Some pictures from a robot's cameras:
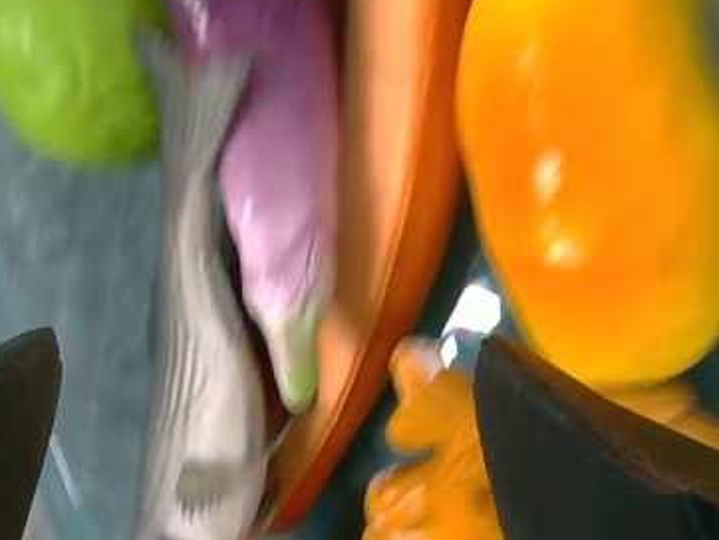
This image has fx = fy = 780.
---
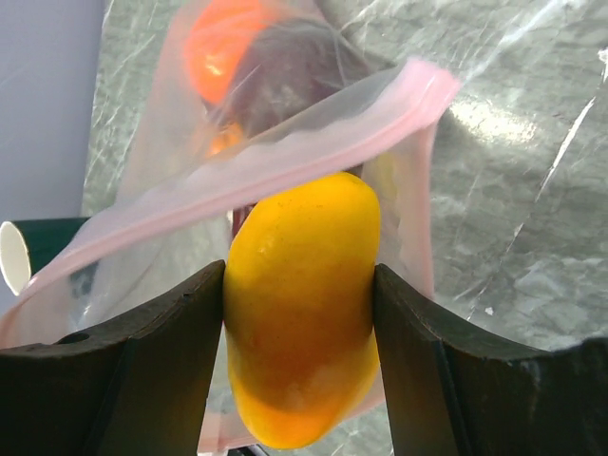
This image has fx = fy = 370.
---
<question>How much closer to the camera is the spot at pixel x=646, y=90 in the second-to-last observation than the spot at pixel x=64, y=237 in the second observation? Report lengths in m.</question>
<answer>0.245 metres</answer>
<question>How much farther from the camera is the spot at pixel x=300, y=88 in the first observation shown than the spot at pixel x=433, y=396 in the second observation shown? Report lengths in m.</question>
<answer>0.122 metres</answer>
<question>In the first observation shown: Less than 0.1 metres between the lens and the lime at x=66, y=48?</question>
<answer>Nope</answer>
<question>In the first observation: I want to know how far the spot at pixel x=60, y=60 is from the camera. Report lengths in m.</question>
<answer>0.216 metres</answer>
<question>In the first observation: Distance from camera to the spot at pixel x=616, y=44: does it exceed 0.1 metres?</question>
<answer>Yep</answer>
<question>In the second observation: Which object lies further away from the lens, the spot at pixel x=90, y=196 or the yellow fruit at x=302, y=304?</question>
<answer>The spot at pixel x=90, y=196</answer>
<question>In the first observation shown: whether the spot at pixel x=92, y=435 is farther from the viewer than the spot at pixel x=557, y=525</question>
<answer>Yep</answer>
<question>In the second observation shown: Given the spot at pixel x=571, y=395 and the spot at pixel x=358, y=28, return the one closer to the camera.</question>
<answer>The spot at pixel x=571, y=395</answer>
